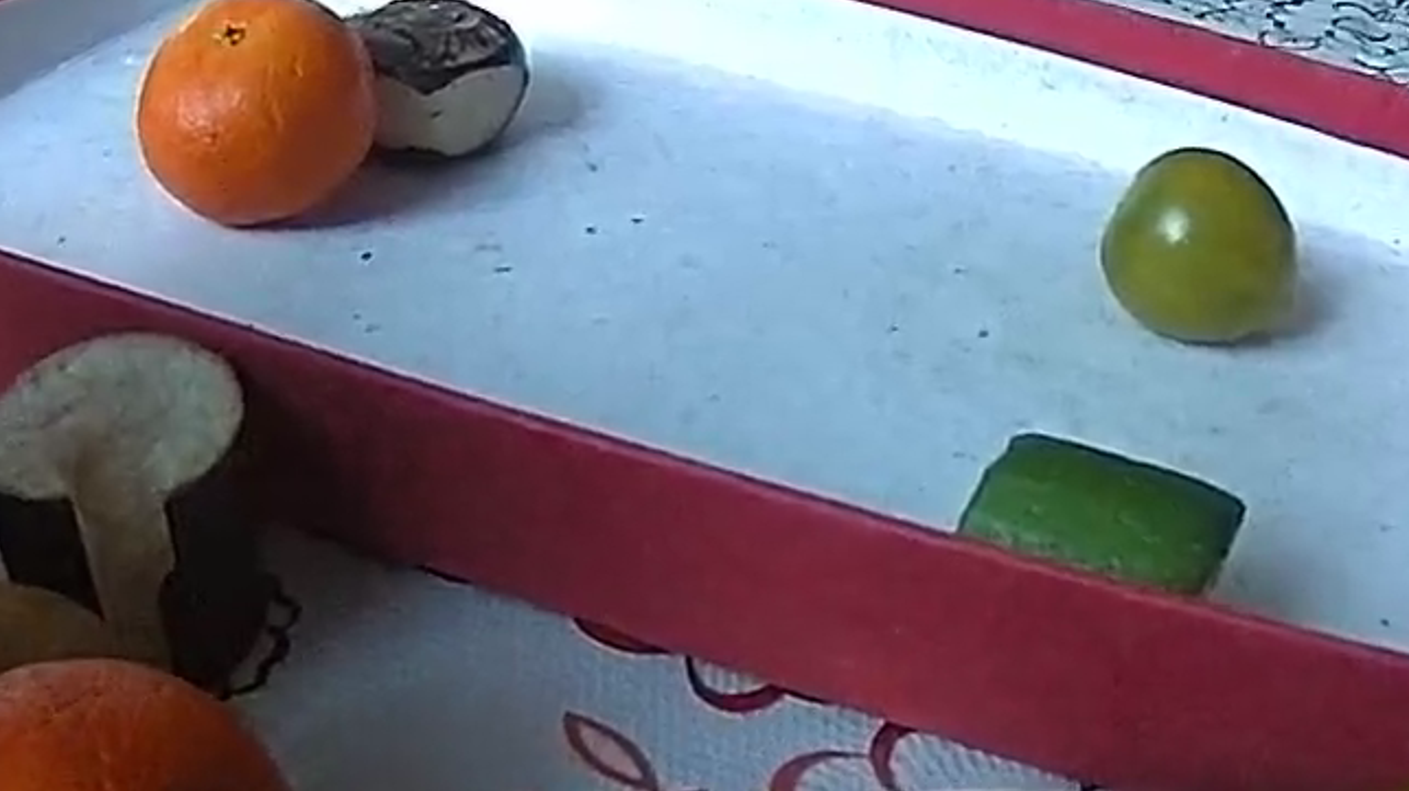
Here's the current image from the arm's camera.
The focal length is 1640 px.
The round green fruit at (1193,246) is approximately 3.3 centimeters in width.
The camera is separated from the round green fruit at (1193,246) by 26.9 centimeters.
